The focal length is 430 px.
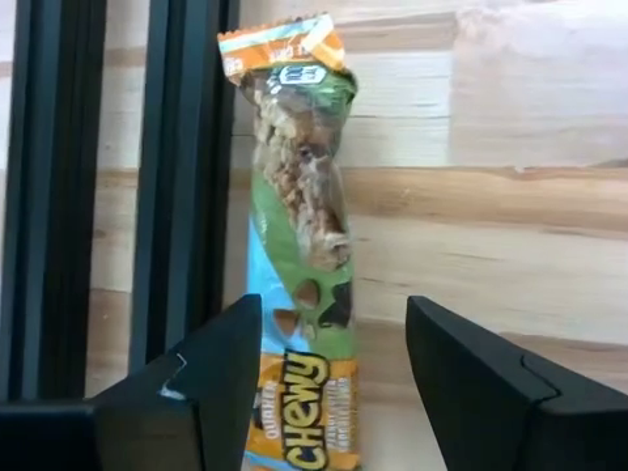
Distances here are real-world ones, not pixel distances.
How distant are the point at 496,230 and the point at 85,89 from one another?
14.0 centimetres

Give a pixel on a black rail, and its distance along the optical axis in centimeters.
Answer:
[83, 196], 14.3 centimeters

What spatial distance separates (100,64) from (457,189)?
129 mm

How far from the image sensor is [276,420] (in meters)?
0.113

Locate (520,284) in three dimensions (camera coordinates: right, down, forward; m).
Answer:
(0.054, 0.013, 0.114)

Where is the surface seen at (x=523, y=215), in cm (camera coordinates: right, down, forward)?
(5.5, -0.5, 11.4)

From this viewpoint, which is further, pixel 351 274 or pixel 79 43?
pixel 79 43

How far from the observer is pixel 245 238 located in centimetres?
13.5

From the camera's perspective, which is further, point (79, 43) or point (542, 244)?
point (79, 43)

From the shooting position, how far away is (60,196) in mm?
138

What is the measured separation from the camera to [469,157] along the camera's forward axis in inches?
4.64

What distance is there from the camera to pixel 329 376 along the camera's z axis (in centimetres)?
11.0

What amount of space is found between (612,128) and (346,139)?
0.223 ft

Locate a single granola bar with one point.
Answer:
(298, 208)

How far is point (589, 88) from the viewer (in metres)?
0.111

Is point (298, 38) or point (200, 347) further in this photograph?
point (298, 38)

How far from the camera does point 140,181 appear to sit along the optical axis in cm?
12.6

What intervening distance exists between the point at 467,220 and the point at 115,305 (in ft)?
0.392

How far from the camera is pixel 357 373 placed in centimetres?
12.3
